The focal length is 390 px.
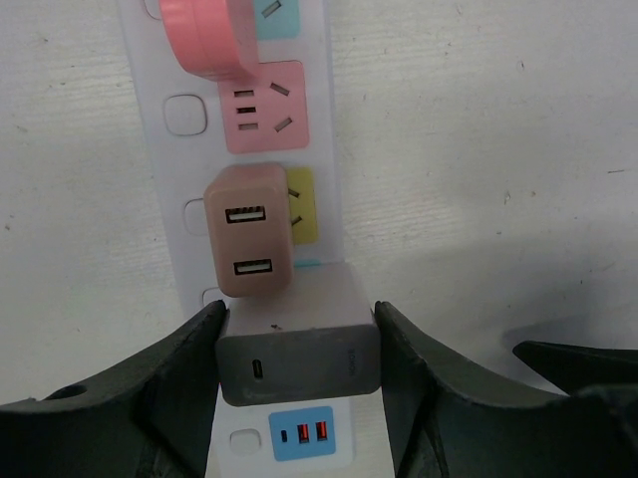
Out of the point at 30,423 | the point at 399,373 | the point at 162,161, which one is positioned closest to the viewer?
the point at 30,423

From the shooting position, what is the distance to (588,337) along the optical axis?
243mm

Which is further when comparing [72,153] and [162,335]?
[162,335]

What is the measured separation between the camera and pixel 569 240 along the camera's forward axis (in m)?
0.220

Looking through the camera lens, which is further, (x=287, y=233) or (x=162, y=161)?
(x=162, y=161)

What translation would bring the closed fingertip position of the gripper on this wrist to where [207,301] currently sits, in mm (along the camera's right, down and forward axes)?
(-48, 4, 38)

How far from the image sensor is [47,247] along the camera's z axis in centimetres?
19.3

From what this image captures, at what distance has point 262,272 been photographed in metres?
0.133

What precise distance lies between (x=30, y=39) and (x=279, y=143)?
0.117m

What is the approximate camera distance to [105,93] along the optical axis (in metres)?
0.174

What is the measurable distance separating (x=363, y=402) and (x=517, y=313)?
0.109 m

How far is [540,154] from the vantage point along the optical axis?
0.664 feet

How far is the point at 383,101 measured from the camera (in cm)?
18.7

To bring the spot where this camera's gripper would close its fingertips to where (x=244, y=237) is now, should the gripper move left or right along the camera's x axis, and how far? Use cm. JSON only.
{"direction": "left", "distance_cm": 1.8}

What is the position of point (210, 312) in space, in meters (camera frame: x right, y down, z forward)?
(-0.038, 0.023, 0.128)

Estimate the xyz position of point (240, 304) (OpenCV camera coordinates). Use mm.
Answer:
(-31, 23, 143)

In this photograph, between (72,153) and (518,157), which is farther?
(518,157)

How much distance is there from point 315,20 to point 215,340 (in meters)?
0.121

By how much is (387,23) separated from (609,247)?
179 mm

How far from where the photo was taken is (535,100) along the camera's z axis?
0.193 meters

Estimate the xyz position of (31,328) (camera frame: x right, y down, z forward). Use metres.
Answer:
(-0.158, 0.046, 0.206)

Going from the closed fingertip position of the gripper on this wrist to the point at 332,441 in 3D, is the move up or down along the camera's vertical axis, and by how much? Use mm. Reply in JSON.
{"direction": "down", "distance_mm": 85}

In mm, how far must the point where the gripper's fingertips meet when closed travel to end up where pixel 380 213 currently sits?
78

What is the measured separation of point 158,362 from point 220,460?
15.1 cm

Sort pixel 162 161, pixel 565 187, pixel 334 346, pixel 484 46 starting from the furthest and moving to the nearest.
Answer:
pixel 565 187
pixel 484 46
pixel 162 161
pixel 334 346

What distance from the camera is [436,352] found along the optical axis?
9.4 centimetres

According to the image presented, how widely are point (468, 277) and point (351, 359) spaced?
121 mm
